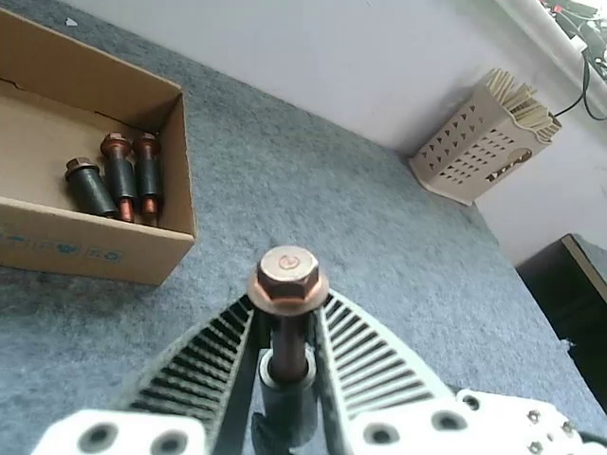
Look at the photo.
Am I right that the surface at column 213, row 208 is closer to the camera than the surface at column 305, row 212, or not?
yes
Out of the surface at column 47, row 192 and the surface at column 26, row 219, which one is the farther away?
the surface at column 47, row 192
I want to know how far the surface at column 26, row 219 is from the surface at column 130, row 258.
55 millimeters
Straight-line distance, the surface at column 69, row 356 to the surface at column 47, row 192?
105 millimeters
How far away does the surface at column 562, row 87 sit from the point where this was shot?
716 millimeters
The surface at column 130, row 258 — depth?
235 millimeters
